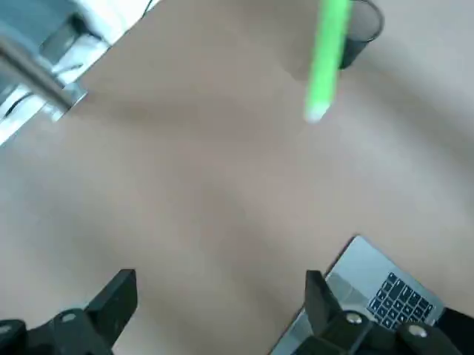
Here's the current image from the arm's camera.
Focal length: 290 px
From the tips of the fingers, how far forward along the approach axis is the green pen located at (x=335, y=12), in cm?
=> Approximately 9.2 cm.
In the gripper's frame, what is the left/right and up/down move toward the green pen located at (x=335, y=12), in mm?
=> 83 mm right, then 173 mm up.
